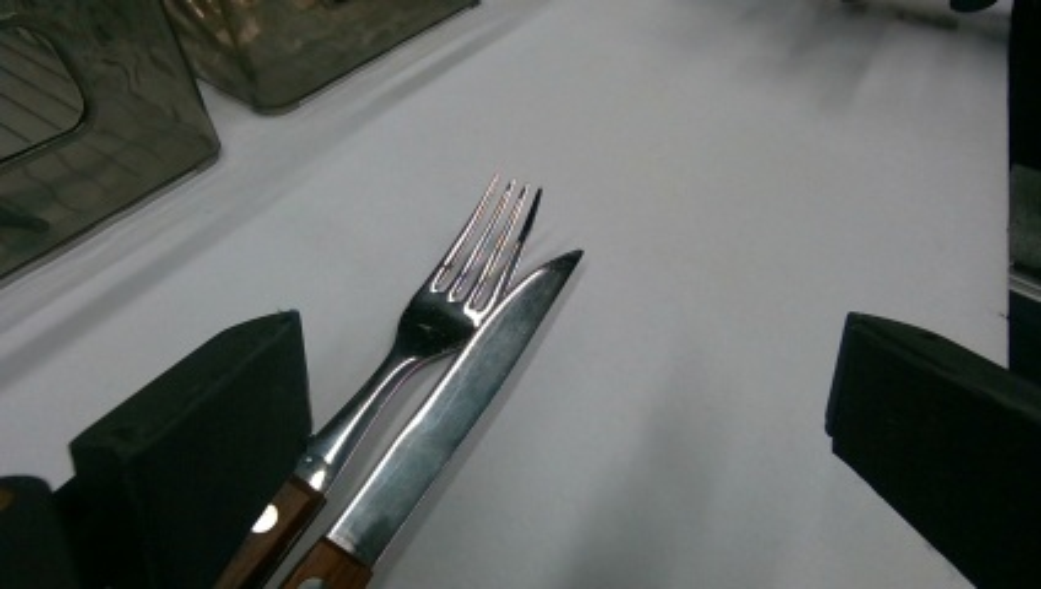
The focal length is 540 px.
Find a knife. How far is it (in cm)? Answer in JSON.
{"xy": [367, 521], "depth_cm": 11.8}
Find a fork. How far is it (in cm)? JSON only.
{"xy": [457, 298], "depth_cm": 16.2}
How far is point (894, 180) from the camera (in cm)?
22.3
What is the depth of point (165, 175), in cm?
17.7
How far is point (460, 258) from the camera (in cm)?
17.3
